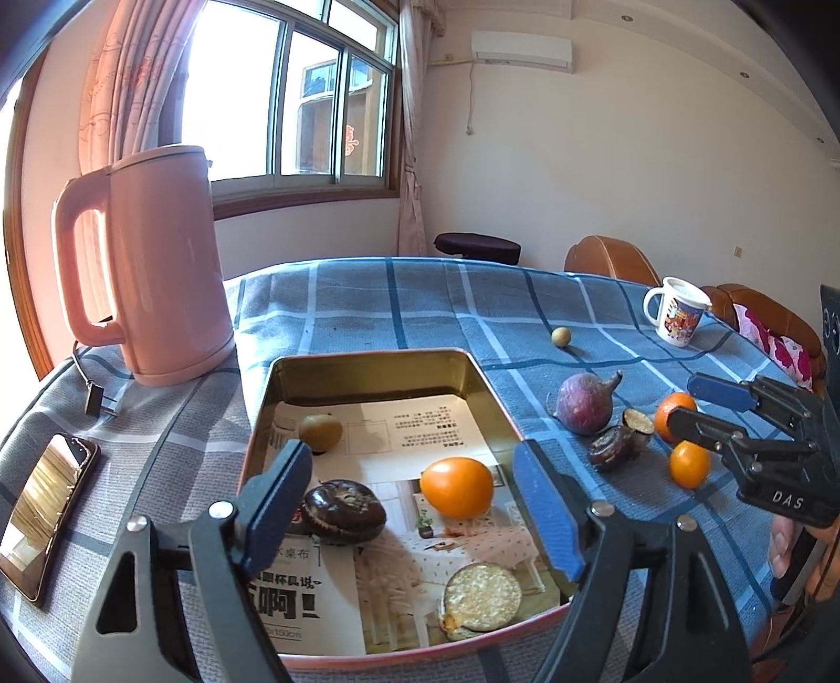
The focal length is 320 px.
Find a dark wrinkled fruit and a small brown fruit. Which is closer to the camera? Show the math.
Dark wrinkled fruit: at (344, 511), depth ≈ 13.8 cm
Small brown fruit: at (321, 432), depth ≈ 20.3 cm
Depths: 13.8 < 20.3
Answer: dark wrinkled fruit
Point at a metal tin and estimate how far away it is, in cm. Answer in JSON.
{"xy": [368, 363], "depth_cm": 24.3}
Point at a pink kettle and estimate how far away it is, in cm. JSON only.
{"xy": [153, 263], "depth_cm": 21.3}
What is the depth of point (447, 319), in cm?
39.2
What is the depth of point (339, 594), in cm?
12.3
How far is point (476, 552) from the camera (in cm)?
15.0
